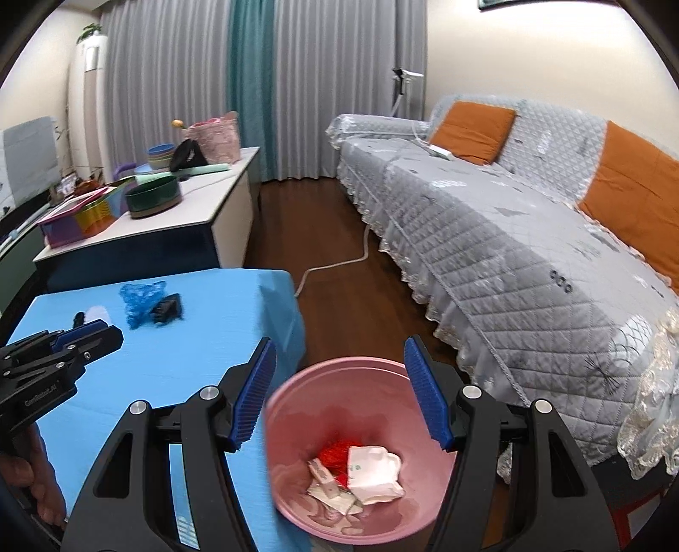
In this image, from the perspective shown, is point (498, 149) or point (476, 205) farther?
point (498, 149)

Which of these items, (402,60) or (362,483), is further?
(402,60)

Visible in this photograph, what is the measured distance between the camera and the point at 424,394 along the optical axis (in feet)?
0.279

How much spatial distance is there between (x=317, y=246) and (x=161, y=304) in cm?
90.5

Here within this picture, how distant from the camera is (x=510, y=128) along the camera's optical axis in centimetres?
93.2

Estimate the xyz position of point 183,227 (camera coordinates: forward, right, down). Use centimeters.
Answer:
(40.0, -27.8, -9.1)

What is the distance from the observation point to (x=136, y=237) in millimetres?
380

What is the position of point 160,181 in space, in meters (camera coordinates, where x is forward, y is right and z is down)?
(0.503, -0.444, -0.241)

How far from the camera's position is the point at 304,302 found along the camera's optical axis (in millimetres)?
877

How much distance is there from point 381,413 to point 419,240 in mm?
508

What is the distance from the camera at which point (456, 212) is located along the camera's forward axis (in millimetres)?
548

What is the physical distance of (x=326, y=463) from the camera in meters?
0.388

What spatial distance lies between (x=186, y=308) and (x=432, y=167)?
2.773ft

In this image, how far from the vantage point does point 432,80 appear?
165.5cm

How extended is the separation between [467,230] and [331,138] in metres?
1.454

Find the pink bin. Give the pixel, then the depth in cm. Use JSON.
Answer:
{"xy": [297, 488], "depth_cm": 34.5}

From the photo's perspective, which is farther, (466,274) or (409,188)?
(409,188)

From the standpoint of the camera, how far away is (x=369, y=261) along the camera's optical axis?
3.593 feet
